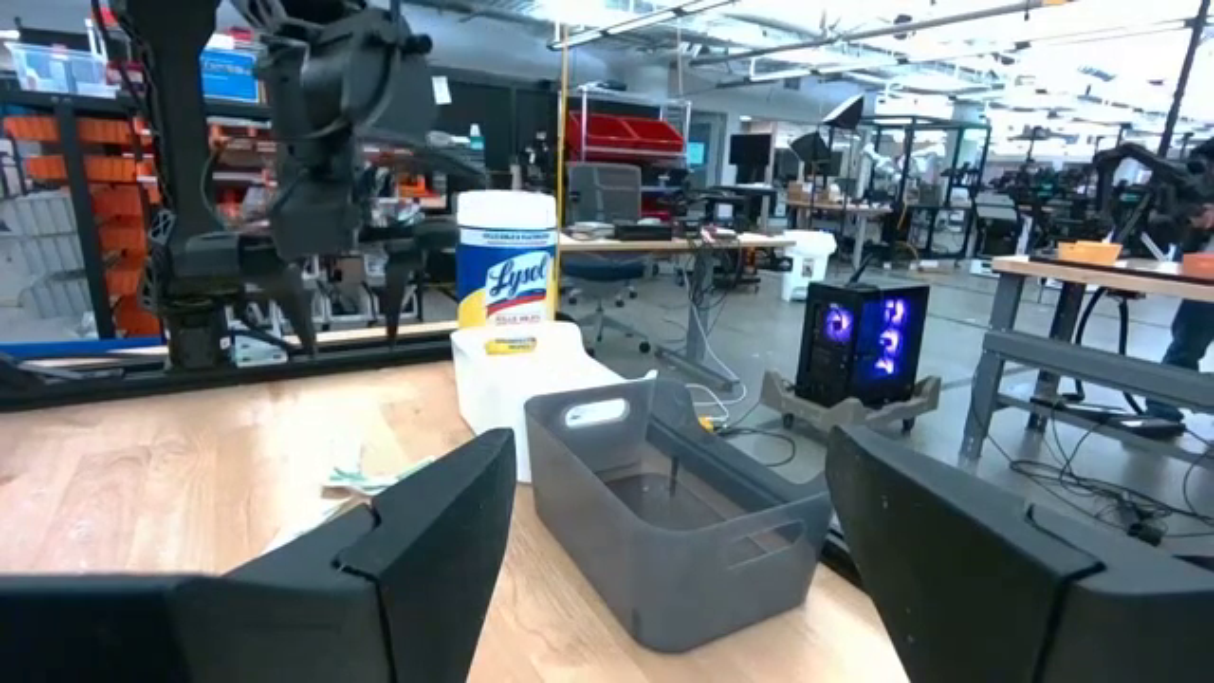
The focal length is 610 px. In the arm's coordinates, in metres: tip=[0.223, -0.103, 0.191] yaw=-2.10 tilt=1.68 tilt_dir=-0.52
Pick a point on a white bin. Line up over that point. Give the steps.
White bin: at (499, 380)
Going straight down, the gripper lands: below the picture
Error right in the picture ≈ -0.106 m
Error up in the picture ≈ 0.419 m
Picture right, in the arm's axes = (cos(yaw), sin(yaw)) = (cos(-2.10), sin(-2.10)) = (-0.505, -0.863)
Picture up, in the arm's axes = (-sin(yaw), cos(yaw)) = (0.863, -0.505)
Move = error right * picture right + error up * picture up = -0.106 * (-0.505, -0.863) + 0.419 * (0.863, -0.505) = (0.415, -0.120) m
Goal = tip + move = (0.223, -0.103) + (0.415, -0.120) = (0.638, -0.223) m
Length of the move = sqrt(0.415^2 + (-0.120)^2) = 0.432 m
Lined up before moving (within 0.02 m)? 0.432 >= 0.02, so no
